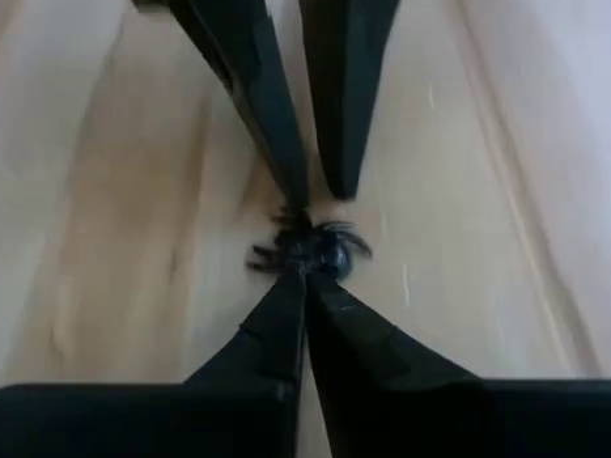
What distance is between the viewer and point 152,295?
0.362ft

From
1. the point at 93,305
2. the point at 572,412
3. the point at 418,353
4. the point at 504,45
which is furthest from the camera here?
the point at 504,45

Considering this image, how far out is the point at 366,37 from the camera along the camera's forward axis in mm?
112

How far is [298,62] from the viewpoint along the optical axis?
0.156 meters

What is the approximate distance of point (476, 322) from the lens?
114 millimetres

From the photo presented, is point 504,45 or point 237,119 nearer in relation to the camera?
point 237,119

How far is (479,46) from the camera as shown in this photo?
0.166 meters

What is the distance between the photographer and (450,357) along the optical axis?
0.109 meters

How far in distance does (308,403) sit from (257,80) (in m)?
0.081

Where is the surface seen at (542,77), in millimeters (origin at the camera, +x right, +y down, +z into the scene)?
(85, -54, 160)

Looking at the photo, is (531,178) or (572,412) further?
(531,178)

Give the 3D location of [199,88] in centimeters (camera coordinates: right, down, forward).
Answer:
(-3.8, -5.0, 14.7)

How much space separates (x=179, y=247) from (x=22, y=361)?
4.8cm

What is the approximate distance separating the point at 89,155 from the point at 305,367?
0.306 feet

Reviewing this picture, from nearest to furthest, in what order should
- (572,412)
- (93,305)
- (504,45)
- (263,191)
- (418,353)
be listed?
(572,412)
(418,353)
(93,305)
(263,191)
(504,45)

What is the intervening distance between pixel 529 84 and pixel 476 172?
48 mm

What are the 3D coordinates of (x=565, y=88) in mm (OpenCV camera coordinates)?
(92, -50, 158)

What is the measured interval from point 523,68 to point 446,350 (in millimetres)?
112

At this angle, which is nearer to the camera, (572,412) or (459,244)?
(572,412)

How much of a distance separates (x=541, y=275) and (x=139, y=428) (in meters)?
0.117

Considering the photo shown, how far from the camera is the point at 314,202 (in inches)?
5.03

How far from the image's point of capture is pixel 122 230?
4.67 inches

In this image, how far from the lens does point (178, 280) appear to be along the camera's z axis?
11.3 cm
